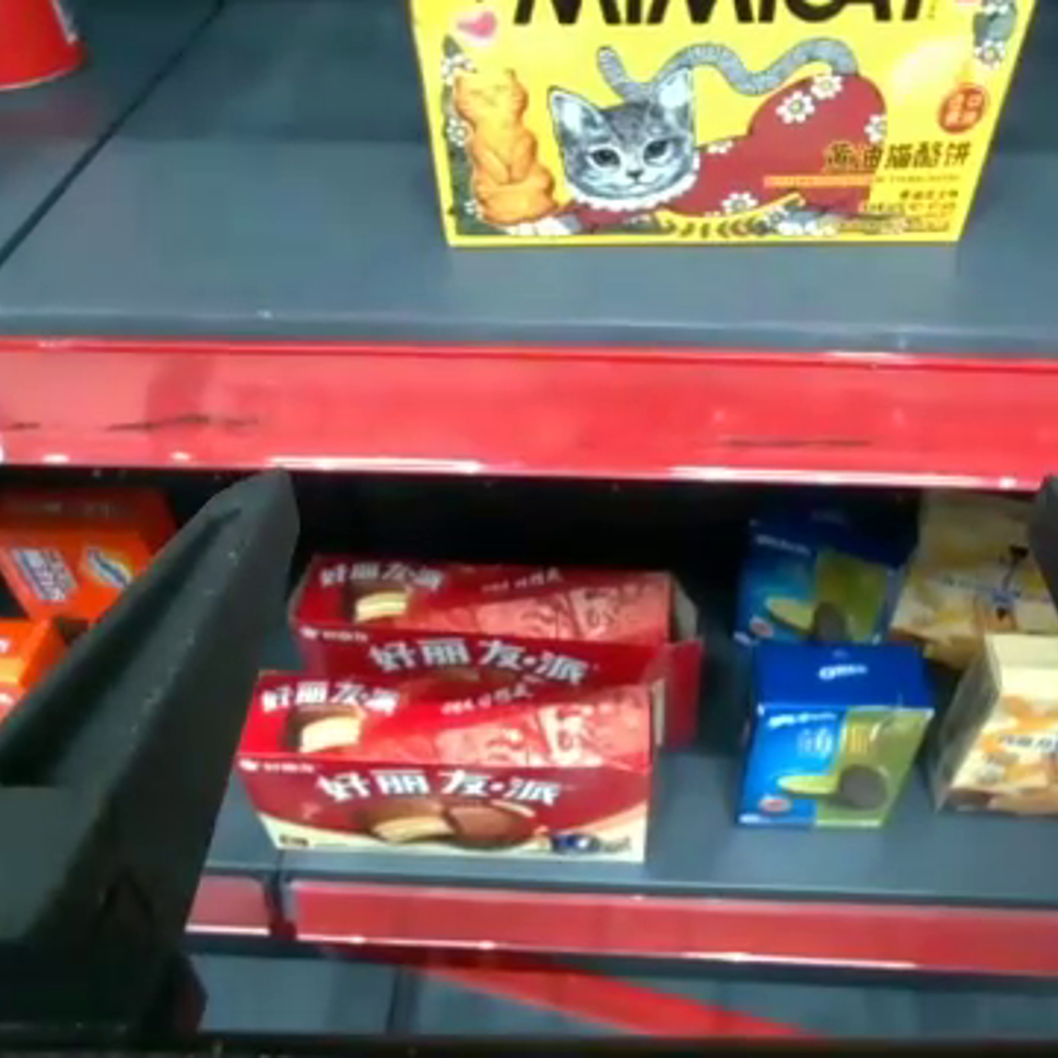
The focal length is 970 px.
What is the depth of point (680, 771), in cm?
65.8
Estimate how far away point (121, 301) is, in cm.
29.8
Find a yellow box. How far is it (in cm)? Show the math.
Position in the image: (642, 119)
Opposite edges: (430, 123), (994, 123)
Size in pixels = 994 − 430 = 564 px
True size ≈ 17.3 cm
Distance from the camera = focal length × true size / size in pixels = 970 × 17.3 / 564 = 29.8 cm
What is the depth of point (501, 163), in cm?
29.7
